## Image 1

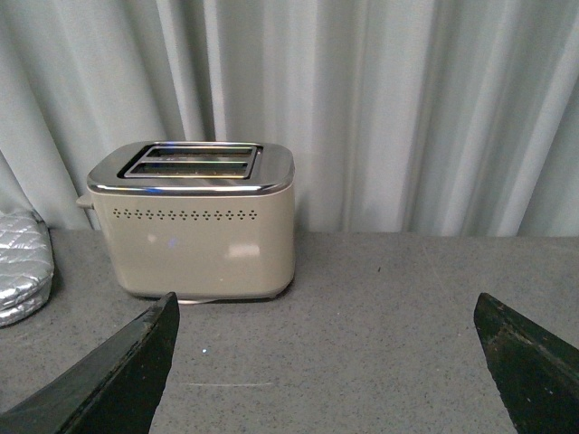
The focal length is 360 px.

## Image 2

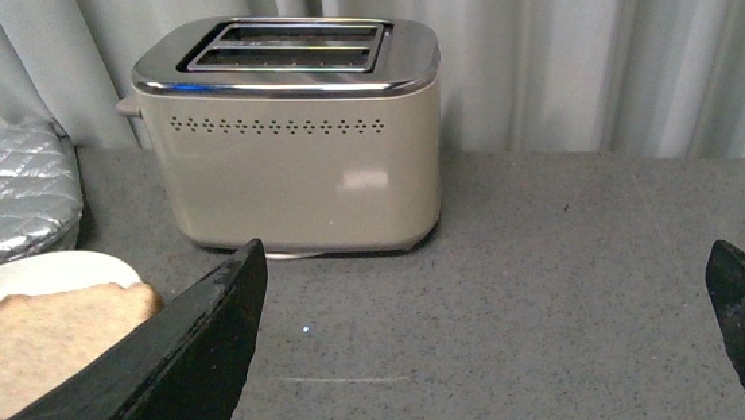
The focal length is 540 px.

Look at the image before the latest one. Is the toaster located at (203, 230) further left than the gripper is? yes
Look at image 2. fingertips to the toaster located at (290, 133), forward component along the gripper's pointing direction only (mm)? about 290 mm
